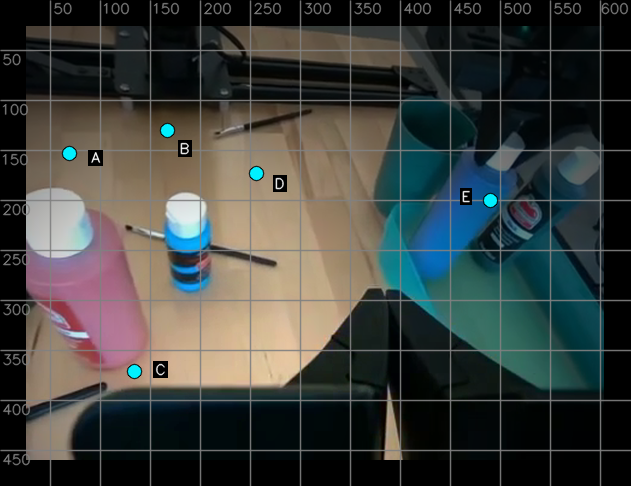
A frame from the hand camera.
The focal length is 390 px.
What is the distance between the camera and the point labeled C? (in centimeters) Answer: 31.1 cm
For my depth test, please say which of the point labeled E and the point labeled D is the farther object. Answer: the point labeled D
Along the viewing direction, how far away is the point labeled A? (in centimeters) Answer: 41.5 cm
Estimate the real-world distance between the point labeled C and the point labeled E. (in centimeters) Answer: 30.6 cm
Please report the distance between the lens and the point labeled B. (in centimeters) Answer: 46.1 cm
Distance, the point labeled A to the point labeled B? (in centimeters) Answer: 9.9 cm
